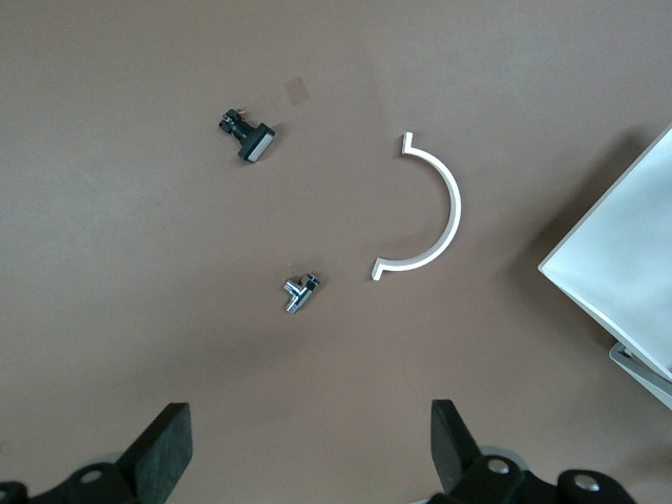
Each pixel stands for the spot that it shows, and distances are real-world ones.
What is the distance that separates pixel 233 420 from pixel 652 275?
614 millimetres

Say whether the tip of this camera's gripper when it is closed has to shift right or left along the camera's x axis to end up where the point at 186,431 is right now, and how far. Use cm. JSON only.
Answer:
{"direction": "left", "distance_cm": 4.4}

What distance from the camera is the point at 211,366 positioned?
1.930 feet

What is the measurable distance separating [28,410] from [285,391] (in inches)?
15.12

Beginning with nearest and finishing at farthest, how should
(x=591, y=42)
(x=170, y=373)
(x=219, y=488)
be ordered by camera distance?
(x=591, y=42) → (x=170, y=373) → (x=219, y=488)

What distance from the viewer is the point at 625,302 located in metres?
0.53

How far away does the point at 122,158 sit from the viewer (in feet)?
1.73

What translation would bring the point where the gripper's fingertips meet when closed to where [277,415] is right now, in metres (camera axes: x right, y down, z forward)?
(-0.081, 0.174, 0.441)

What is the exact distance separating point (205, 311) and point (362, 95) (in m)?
0.36

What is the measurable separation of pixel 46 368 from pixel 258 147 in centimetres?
45.0

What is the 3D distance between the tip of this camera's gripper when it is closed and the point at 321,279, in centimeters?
40.0

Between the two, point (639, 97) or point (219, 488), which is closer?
point (639, 97)

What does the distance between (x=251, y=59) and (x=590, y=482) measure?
0.53 metres

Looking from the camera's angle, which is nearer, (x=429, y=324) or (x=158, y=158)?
(x=158, y=158)

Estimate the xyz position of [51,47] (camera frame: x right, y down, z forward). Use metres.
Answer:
(-0.355, -0.258, 0.500)

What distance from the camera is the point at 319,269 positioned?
55.9cm

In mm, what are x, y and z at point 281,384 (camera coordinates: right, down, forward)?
(-84, 188, 595)

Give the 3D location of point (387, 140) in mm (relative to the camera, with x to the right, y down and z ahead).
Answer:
(63, -150, 525)

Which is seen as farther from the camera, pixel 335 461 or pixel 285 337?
pixel 335 461

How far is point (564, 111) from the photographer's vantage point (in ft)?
1.70

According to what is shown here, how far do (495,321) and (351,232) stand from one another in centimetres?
24.2

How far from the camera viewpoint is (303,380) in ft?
1.95

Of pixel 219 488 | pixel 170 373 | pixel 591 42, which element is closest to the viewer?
pixel 591 42

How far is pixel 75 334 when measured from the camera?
578 millimetres

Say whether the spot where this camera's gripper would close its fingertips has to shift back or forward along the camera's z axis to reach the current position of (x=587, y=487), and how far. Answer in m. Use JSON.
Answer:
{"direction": "back", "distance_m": 0.072}

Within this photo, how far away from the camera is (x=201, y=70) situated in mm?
506

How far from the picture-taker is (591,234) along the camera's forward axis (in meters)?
0.48
